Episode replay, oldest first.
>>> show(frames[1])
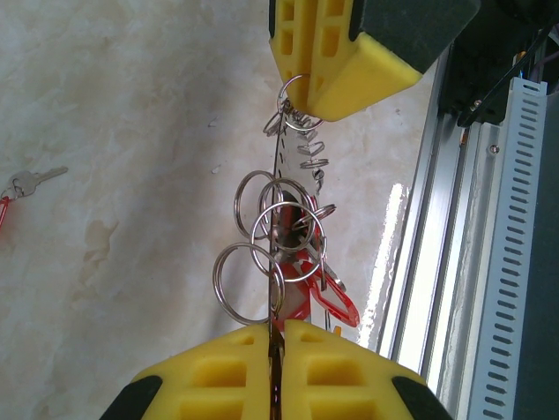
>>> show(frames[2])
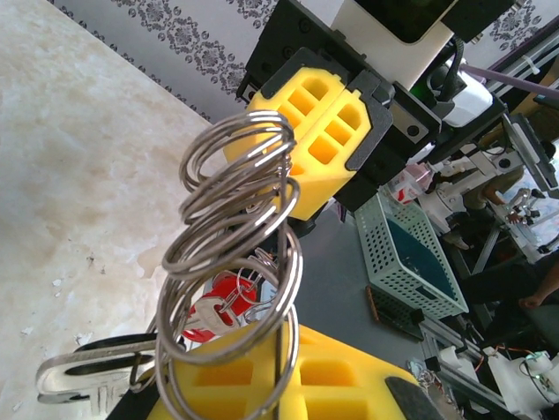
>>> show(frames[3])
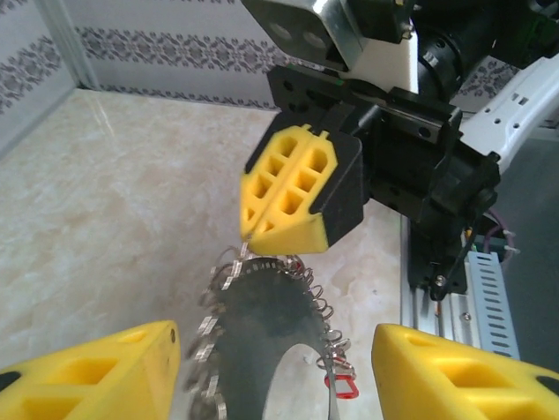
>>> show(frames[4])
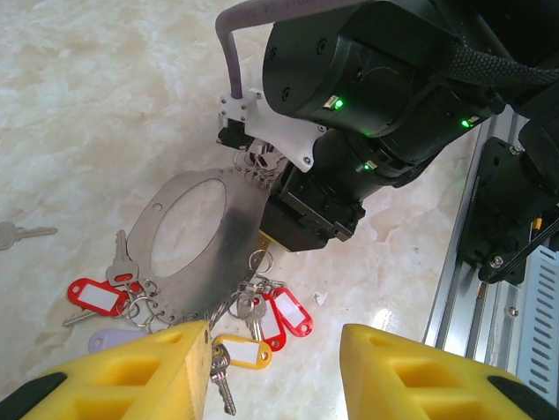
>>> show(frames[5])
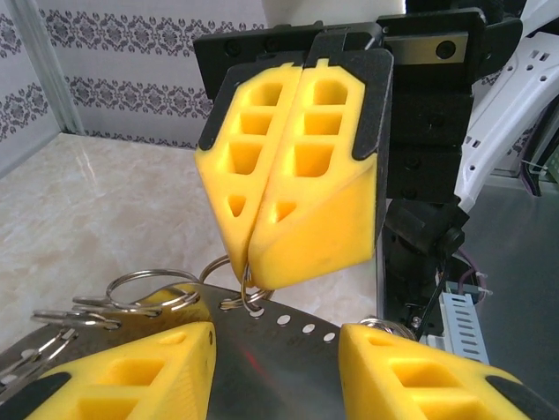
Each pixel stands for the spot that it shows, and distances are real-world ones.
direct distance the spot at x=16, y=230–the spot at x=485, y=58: 26.1 inches
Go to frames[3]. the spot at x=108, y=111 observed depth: 28.1 inches
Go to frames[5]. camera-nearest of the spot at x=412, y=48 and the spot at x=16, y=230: the spot at x=412, y=48
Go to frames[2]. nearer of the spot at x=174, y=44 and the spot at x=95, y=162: the spot at x=95, y=162
